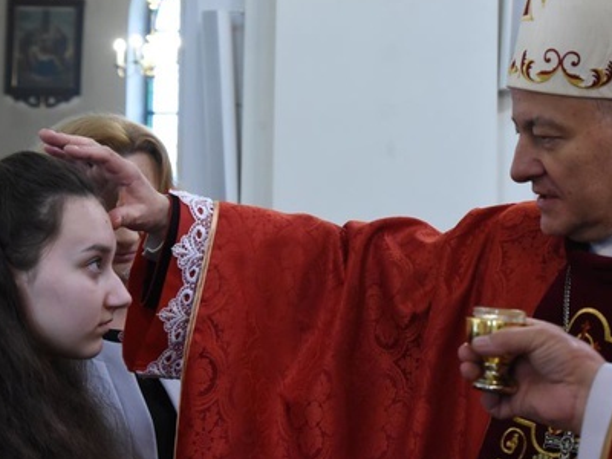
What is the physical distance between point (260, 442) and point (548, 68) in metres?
0.99

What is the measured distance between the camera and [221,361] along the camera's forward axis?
8.89ft

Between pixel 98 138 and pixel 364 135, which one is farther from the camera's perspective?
pixel 364 135

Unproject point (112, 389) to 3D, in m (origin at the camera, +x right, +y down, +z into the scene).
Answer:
(-0.41, 0.34, 2.79)

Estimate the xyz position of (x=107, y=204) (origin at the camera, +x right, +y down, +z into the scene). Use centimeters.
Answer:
(-42, -5, 276)

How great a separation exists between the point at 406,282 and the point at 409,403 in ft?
0.87

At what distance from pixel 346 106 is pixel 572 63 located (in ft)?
7.02

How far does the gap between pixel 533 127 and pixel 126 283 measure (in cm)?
106

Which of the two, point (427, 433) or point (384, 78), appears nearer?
point (427, 433)

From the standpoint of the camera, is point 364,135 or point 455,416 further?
point 364,135

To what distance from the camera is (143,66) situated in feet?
41.1

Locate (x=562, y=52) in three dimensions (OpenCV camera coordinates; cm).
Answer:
(54, -37, 267)

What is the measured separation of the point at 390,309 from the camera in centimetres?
282

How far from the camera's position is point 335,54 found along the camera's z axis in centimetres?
475

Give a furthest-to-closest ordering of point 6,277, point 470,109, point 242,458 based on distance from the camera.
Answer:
1. point 470,109
2. point 242,458
3. point 6,277

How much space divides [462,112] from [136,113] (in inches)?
347

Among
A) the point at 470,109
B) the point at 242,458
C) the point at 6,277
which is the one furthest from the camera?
the point at 470,109

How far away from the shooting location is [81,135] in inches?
125

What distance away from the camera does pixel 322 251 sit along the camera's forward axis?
9.46 feet

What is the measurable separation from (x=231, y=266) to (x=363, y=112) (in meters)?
2.05

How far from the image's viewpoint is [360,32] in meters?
4.77

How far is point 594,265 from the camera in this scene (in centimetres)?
260

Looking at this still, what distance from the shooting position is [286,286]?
283 centimetres
